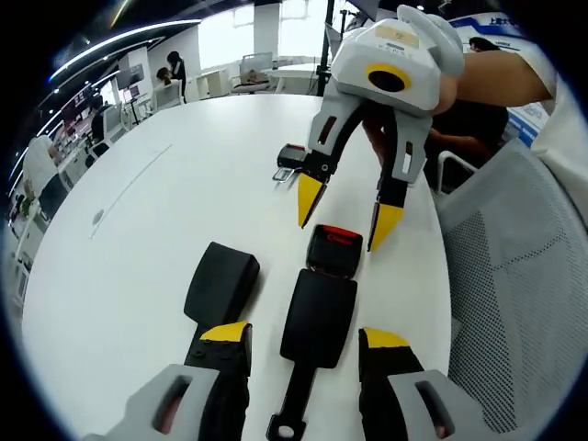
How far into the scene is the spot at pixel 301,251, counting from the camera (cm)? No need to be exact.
I'd say 20 cm.
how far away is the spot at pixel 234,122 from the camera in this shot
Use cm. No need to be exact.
41 cm, roughly.
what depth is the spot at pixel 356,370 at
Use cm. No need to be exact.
The depth is 13 cm.
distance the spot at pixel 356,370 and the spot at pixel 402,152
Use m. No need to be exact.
It's about 0.19 m.
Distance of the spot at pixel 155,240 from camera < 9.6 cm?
No.
